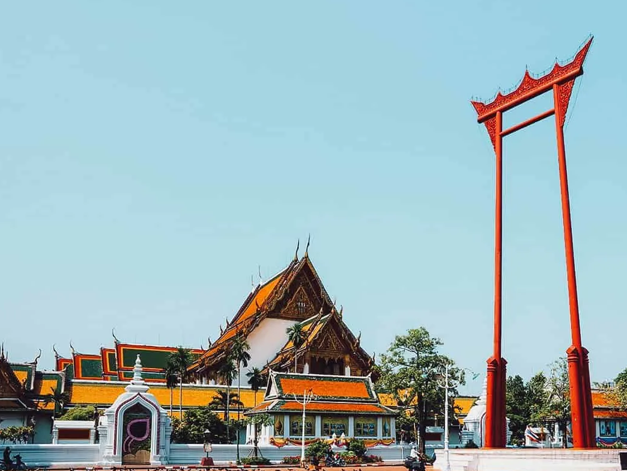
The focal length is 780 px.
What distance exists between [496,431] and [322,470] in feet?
23.2

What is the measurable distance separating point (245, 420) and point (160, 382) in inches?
461

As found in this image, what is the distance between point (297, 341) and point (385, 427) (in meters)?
12.5

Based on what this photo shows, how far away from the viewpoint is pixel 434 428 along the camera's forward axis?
48801 millimetres

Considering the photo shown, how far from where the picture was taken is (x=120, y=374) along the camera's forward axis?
180 ft

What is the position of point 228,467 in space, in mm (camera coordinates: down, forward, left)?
(10156, 34039, 3720)

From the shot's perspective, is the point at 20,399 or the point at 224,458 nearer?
the point at 224,458

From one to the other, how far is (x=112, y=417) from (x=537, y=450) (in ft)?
64.5

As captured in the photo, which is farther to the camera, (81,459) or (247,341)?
(247,341)

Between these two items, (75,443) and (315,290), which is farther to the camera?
(315,290)

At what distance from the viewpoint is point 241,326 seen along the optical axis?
57.9 meters

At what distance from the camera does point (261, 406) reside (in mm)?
43340

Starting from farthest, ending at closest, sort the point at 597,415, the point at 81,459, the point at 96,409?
1. the point at 597,415
2. the point at 96,409
3. the point at 81,459

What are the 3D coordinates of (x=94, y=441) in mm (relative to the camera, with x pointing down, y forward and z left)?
(10630, 40297, 11321)

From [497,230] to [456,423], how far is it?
21.9m

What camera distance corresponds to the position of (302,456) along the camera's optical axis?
3647 centimetres

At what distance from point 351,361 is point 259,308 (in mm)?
7836

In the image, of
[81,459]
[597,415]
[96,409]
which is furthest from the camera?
[597,415]

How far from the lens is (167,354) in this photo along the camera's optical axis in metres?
60.3

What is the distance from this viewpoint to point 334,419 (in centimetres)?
4288

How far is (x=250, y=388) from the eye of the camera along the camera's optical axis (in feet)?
185

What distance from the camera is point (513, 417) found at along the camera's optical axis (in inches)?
2127

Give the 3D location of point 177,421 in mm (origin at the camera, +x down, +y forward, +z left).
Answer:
(9911, 41523, 7259)
